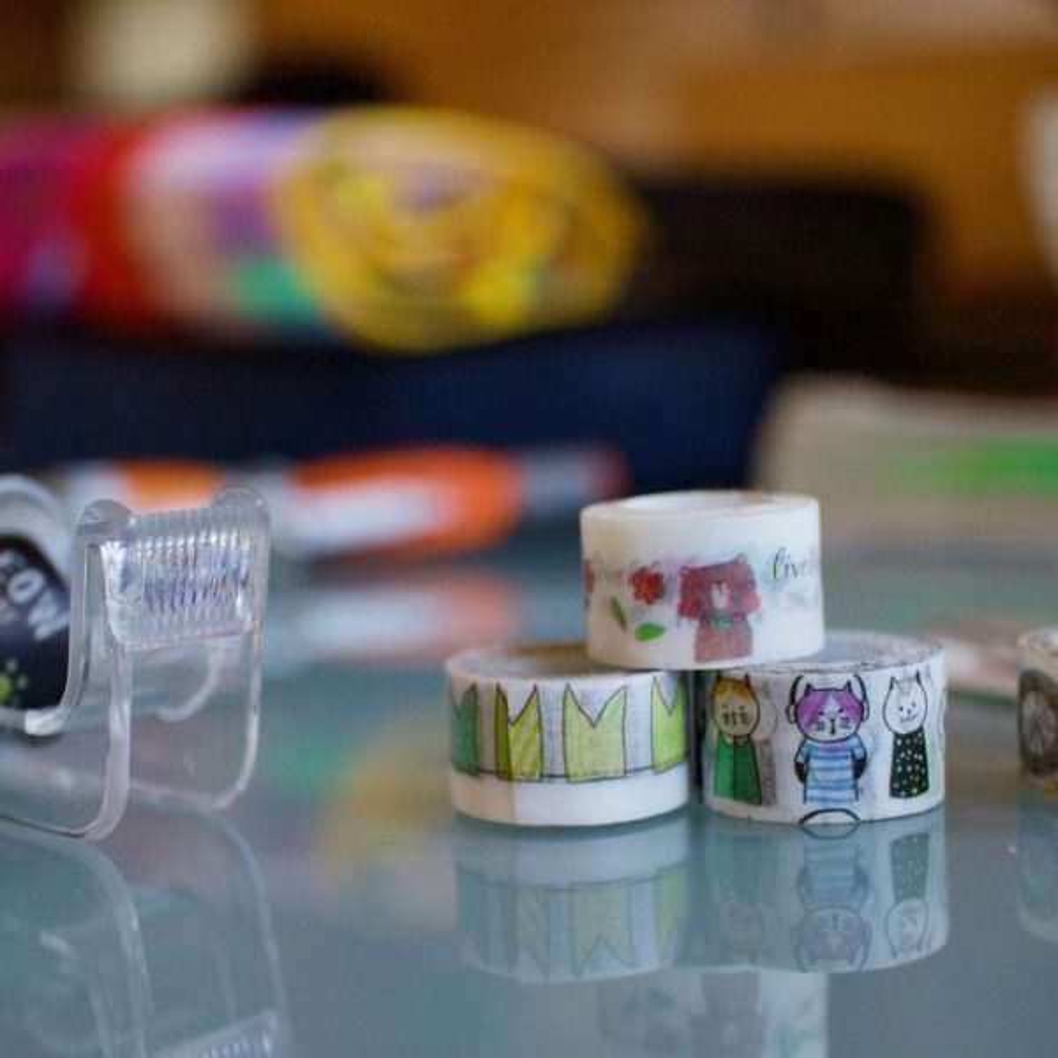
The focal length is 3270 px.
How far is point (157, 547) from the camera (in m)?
0.45
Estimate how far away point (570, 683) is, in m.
0.47
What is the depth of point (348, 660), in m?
0.62
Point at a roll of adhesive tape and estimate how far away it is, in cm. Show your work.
Pixel: (565, 737)
Edges: (452, 722), (686, 755)
Size in pixels = √((686 − 452)² + (755 − 722)²) = 236 px
Real size ≈ 3.4 cm
Depth = focal length × real size ÷ size in pixels = 3270 × 3.4 ÷ 236 = 47.1 cm
